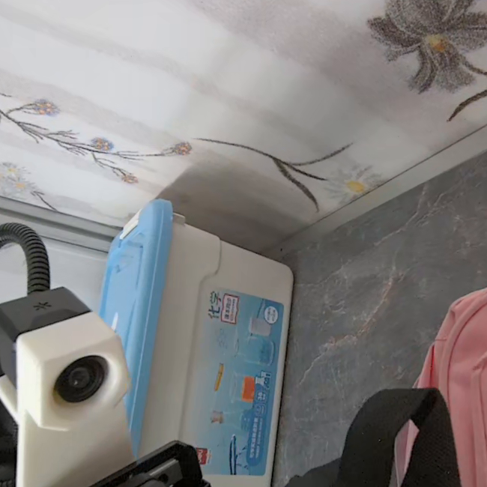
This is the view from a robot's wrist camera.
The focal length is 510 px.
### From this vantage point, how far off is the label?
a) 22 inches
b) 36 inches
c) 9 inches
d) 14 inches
a) 22 inches

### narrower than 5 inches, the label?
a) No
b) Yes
b) Yes

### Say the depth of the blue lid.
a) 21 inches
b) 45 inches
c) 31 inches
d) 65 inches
a) 21 inches

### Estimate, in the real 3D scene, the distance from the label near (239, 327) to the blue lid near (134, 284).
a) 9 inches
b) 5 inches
b) 5 inches

